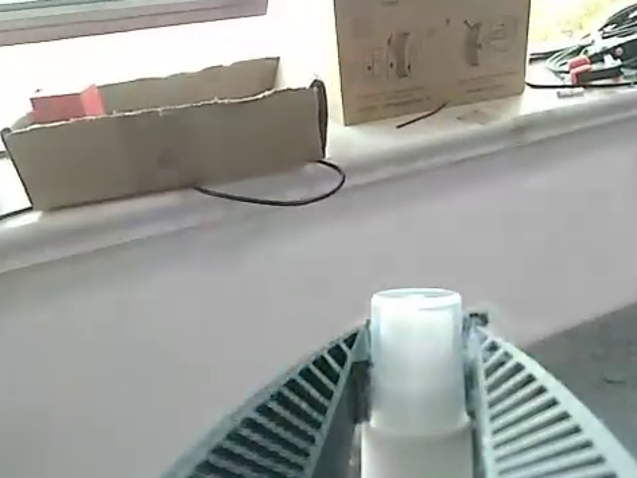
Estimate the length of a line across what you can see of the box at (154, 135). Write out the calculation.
Actual span: about 18.3 cm
Endpoints: (12, 160), (320, 107)
Span in pixels = sqrt((320 - 12)^2 + (160 - 107)^2) = 313 px
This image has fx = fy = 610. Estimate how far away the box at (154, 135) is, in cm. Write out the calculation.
Depth = focal length * actual span / span in pixels = 610 * 18.3 / 313 = 35.7 cm
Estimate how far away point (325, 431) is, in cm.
10.2
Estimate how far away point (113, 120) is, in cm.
36.0
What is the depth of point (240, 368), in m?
0.504
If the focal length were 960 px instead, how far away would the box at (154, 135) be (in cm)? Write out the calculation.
Depth = focal length * actual span / span in pixels = 960 * 18.3 / 313 = 56.1 cm
